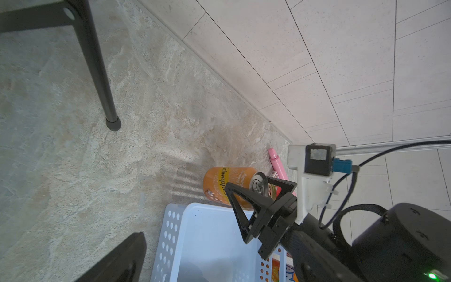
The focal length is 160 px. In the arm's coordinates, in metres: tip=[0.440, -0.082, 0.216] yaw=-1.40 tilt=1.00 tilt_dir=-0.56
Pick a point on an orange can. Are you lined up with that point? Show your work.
Orange can: at (243, 176)
Going straight down, the gripper lands at: (121, 206)
Error right in the picture: about 0.134 m
Error up in the picture: about 0.038 m
Picture right, in the arm's axes = (cos(yaw), sin(yaw)) = (cos(-1.40), sin(-1.40)) = (0.170, -0.985)
Picture up, in the arm's axes = (-sin(yaw), cos(yaw)) = (0.985, 0.170)
Move = error right * picture right + error up * picture up = 0.134 * (0.170, -0.985) + 0.038 * (0.985, 0.170) = (0.060, -0.126) m
Target = tip + move = (0.440, -0.082) + (0.060, -0.126) = (0.500, -0.208) m
Length of the move = sqrt(0.060^2 + (-0.126)^2) = 0.140 m
Lined up (within 0.02 m)? 0.140 >= 0.02, so no
